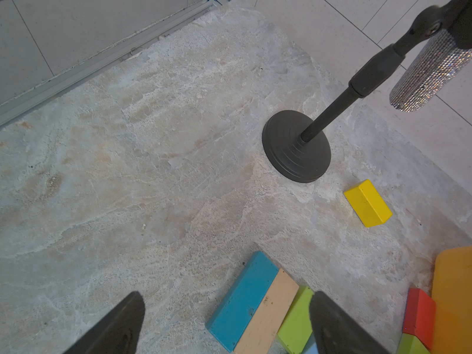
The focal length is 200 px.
Does moving the teal block at (227, 325) to where the yellow block at (368, 204) is mean moving it farther from the camera or closer to the camera? farther
Move the red block at (419, 310), not the camera: which way, horizontally, gets it centred in the image? left
Seen from the wrist camera, is moving the teal block at (227, 325) toward the red block at (419, 310) a move to the right or to the left? right
Getting the yellow block at (368, 204) to the teal block at (227, 325) means moving it which way on screen, right or left? left
With the red block at (419, 310) as the fixed target, is the yellow block at (368, 204) moved down or up in the image? down
Would the teal block at (227, 325) be too wide to fit between fingers spread 7 cm apart? No
With respect to the yellow block at (368, 204), does the teal block at (227, 325) appear down or up in the frame? down
